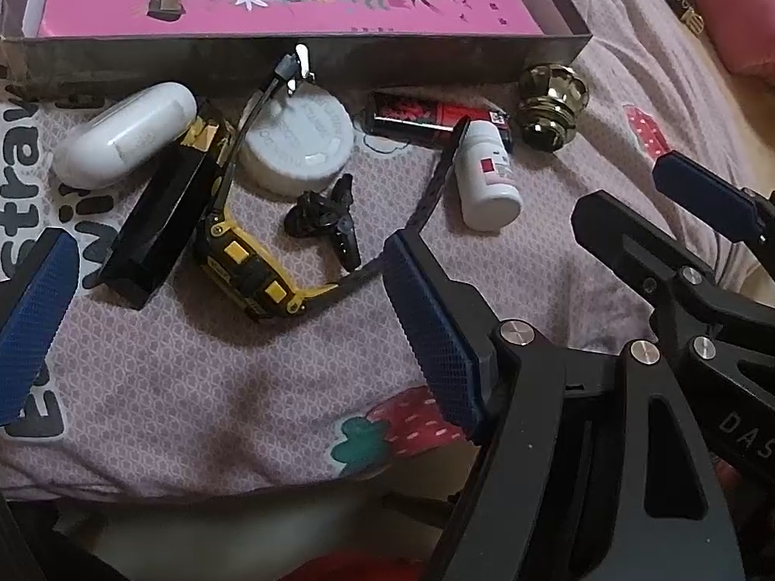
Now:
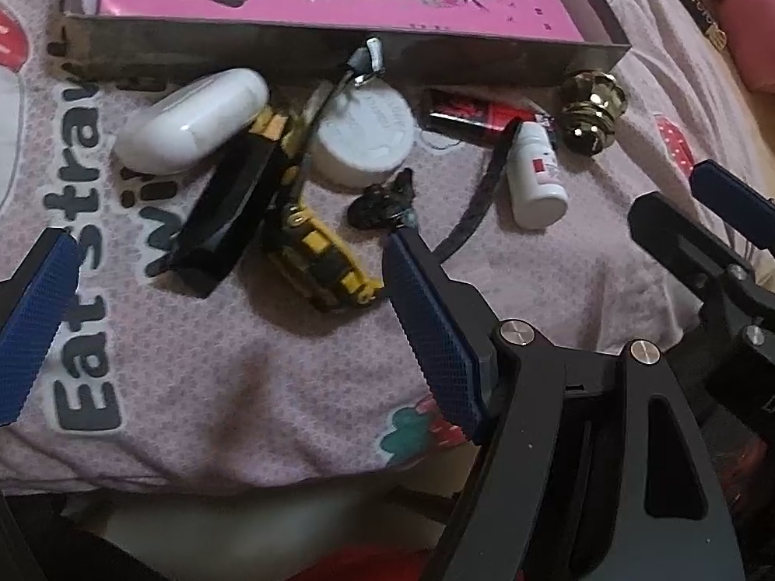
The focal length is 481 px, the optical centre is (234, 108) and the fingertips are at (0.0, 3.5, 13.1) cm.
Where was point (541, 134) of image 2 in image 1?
[491, 133]
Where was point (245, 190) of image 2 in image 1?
[173, 202]
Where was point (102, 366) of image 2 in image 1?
[43, 376]
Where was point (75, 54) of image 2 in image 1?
[15, 75]
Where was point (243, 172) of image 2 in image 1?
[172, 184]
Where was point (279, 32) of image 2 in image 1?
[215, 43]
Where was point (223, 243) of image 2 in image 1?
[151, 254]
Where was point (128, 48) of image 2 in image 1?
[63, 68]
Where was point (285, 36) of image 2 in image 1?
[221, 47]
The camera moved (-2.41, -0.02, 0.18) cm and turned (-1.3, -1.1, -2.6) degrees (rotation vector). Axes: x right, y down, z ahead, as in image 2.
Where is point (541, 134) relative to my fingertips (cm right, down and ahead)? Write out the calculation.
Same point in image 1: (491, 133)
Lens distortion: too large to triangulate
Depth by eye: about 19.7 cm
Right of the camera: about 14.7 cm
Down from the camera: about 1.3 cm
From the fingertips = (right, down, depth) - fingertips = (14.7, 1.3, 19.7) - (0.0, 3.5, 13.1) = (14.7, -2.2, 6.6) cm
Is that point where the fingertips would close? no
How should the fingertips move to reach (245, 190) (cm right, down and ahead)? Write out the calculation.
Same point in image 1: (173, 202)
Lens distortion: small
Corrected for the turn = (173, 202) rotated by (1.3, 1.1, 2.6) degrees = (179, 188)
Shift in x = 179 - 245 = -66 px
Pixels from centre = 179 - 234 = -55 px
Depth = (focal length * move right - pixels from centre * move ahead) / shift = (481 * (-2.41) - (-55) * 0.18) / (-66) = (-1159.21 - (-9.9)) / (-66) = -1149.31 / (-66) = 17.4 cm
Right of the camera = (x - centre x) * depth / focal length = (245 - 234) * 17.4 / 481 = 0.4 cm
Down from the camera = (y - centre y) * depth / focal length = (190 - 108) * 17.4 / 481 = 3.0 cm
From the fingertips = (right, down, depth) - fingertips = (0.4, 3.0, 17.4) - (0.0, 3.5, 13.1) = (0.4, -0.5, 4.3) cm
Is that point where the fingertips would close? no
